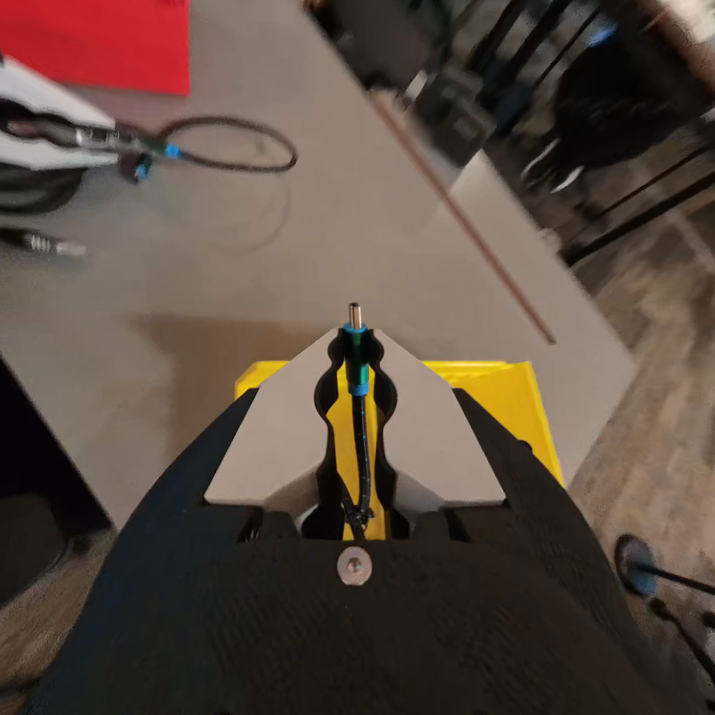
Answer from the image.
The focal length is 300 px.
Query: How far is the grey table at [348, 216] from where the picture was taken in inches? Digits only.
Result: 16.7
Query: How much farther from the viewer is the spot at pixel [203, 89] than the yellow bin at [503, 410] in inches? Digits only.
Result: 3.3
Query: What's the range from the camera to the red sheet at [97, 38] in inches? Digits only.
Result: 11.8
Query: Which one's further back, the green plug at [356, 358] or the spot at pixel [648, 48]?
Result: spot at pixel [648, 48]
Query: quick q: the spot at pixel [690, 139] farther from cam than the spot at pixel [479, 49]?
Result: Yep
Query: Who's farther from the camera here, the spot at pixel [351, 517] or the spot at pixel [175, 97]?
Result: spot at pixel [175, 97]
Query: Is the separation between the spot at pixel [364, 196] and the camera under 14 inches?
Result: Nope
